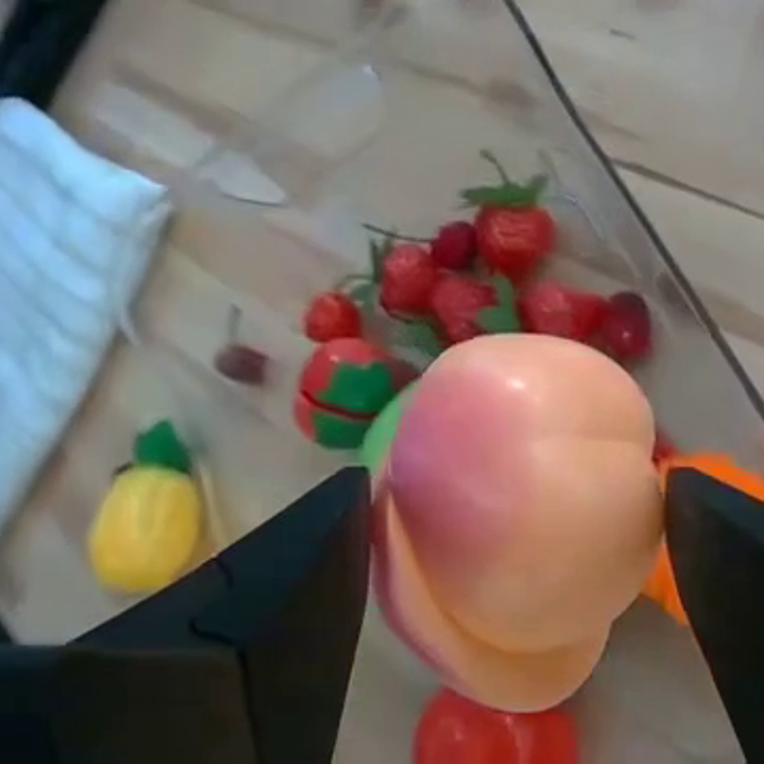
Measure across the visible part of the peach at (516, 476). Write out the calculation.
Actual size ≈ 6.3 cm
Edges: (513, 334), (521, 711)
Apparent size = sqrt((521 - 513)^2 + (711 - 334)^2) = 377 px
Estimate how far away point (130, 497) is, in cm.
31.2
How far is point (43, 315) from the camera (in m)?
0.397
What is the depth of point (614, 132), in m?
0.293
